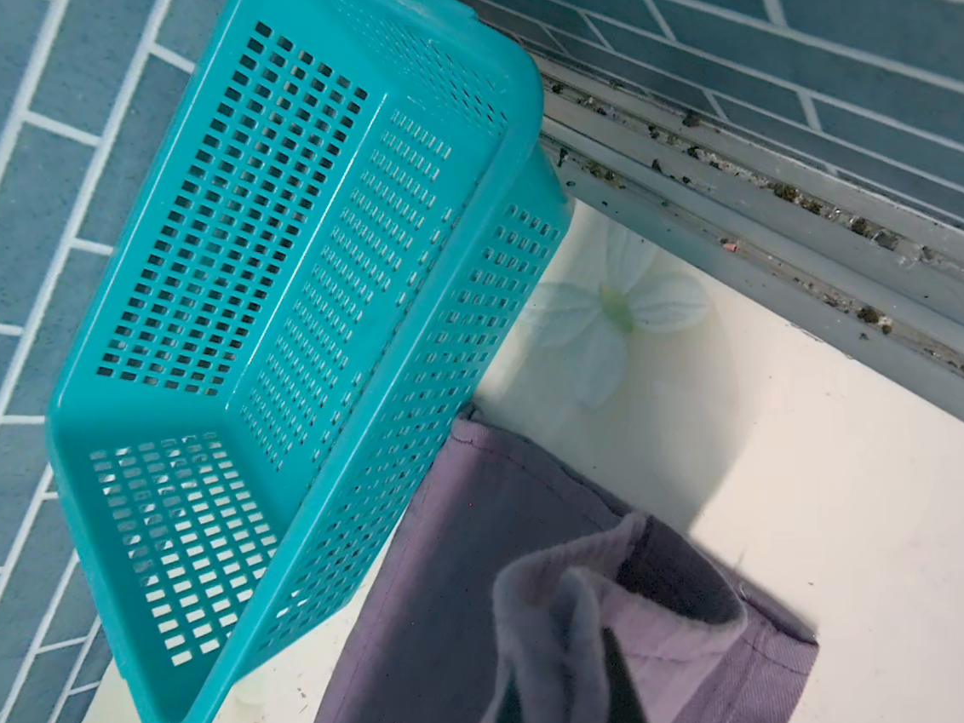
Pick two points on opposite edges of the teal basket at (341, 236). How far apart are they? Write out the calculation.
Real span ≈ 35.7 cm
Edge pixels: (123, 677), (452, 0)
Apparent span = √((452 - 123)² + (677 - 0)²) = 753 px
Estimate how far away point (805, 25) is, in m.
0.186
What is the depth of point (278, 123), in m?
0.393
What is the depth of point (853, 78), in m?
0.199
